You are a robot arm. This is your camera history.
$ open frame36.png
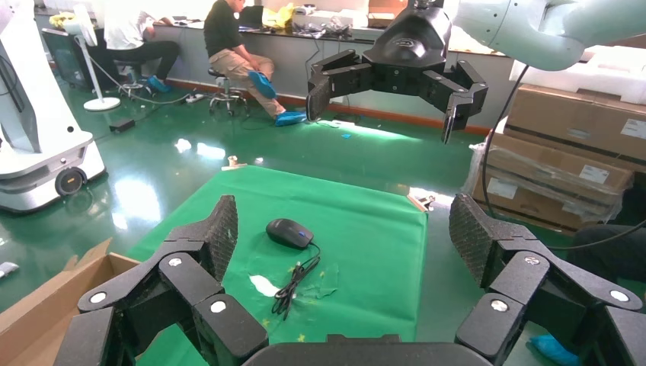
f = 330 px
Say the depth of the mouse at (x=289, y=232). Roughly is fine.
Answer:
72 cm.
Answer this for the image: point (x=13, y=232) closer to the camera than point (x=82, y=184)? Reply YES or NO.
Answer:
YES.
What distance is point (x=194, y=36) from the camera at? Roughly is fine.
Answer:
393 cm.
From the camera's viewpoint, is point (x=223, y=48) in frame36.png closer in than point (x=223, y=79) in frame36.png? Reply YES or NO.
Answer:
YES.
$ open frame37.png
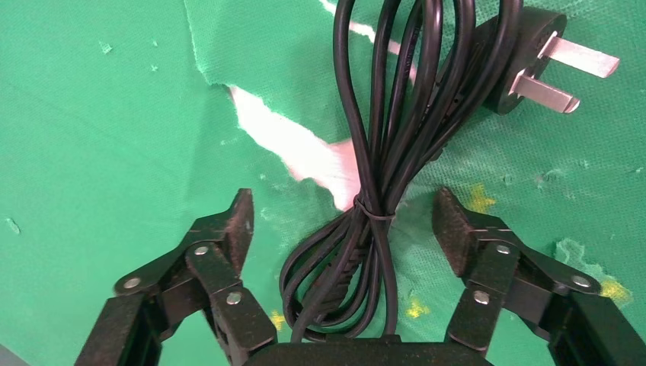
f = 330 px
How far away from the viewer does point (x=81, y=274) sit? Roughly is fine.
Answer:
27 cm.
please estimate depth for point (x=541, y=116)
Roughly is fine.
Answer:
14 cm.
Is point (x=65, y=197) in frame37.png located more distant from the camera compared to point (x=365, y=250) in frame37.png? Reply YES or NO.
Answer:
YES.
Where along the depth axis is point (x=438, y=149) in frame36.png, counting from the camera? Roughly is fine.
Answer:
299 cm.
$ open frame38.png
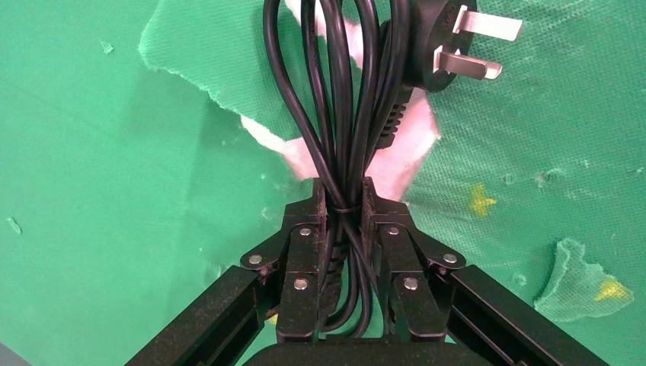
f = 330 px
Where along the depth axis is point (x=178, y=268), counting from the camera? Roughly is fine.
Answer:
23 cm.
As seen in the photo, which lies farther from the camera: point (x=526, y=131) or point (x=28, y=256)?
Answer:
Point (x=28, y=256).
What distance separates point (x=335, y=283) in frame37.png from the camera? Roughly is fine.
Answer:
16 cm.
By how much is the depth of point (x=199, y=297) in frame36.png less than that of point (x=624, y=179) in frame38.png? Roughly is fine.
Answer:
4 cm.
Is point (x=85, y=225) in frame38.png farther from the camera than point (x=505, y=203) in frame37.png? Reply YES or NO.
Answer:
YES.
